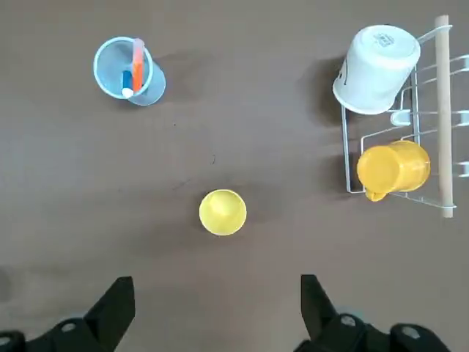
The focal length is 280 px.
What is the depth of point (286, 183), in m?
0.53
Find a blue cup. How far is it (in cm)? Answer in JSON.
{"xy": [113, 58], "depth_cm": 44.8}
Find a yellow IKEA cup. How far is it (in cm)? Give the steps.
Location: (396, 166)
Edge pixels: (359, 178), (429, 158)
Span in the image = sqrt((429 - 359)^2 + (178 - 158)^2) = 73 px
True span: about 9.7 cm
Distance = focal length * true span / span in the image = 280 * 9.7 / 73 = 37.2 cm
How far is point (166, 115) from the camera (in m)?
0.52
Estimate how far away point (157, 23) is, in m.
0.50
